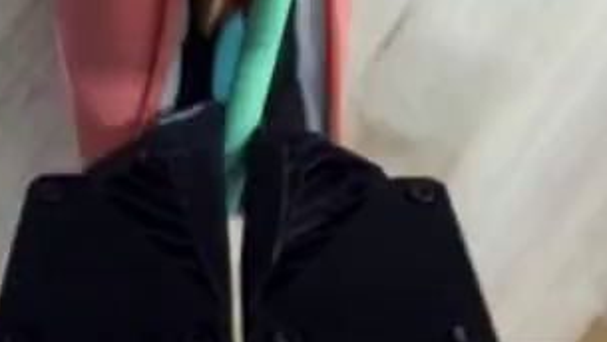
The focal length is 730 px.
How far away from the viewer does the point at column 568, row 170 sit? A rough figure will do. That's 39 centimetres.
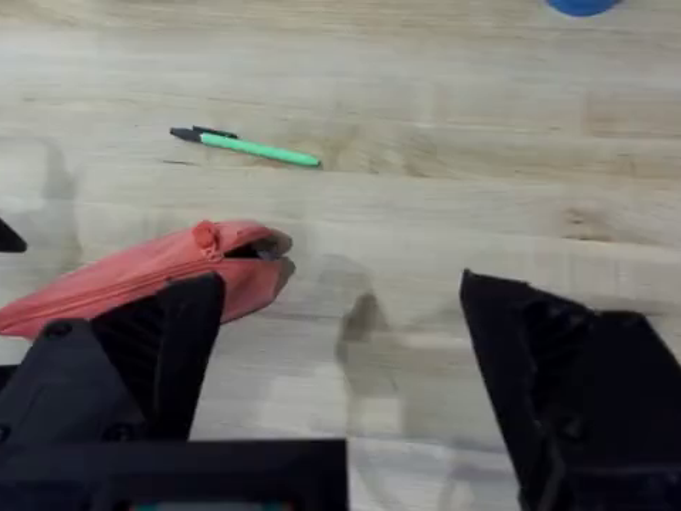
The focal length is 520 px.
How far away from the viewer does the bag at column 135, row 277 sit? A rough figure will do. That's 38 centimetres.
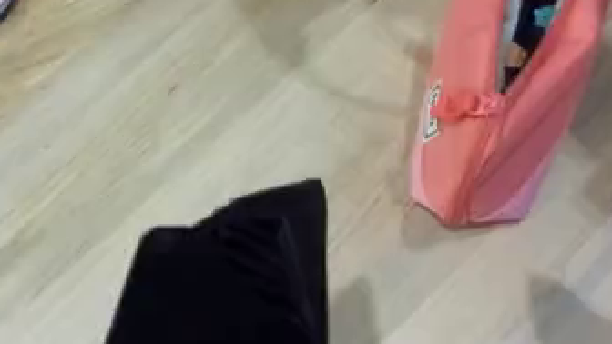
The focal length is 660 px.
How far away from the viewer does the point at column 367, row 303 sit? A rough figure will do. That's 42 centimetres.
